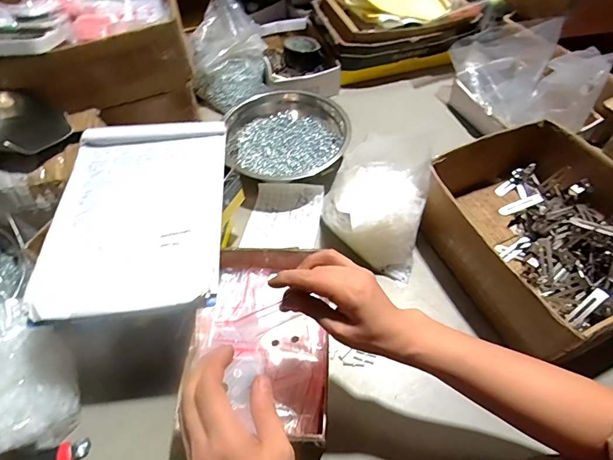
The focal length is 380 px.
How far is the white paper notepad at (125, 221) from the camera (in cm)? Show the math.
Edges: (30, 275), (219, 274)
Real span ≈ 25.1 cm
Apparent span = √((219 − 30)² + (275 − 274)²) = 189 px
Distance from the camera = focal length × real span ÷ apparent span = 380 × 25.1 ÷ 189 = 50.5 cm
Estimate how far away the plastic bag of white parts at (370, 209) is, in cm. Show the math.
Edges: (401, 135), (401, 285)
Real span ≈ 24.7 cm
Apparent span = 285 − 135 = 150 px
Distance from the camera = focal length × real span ÷ apparent span = 380 × 24.7 ÷ 150 = 62.6 cm
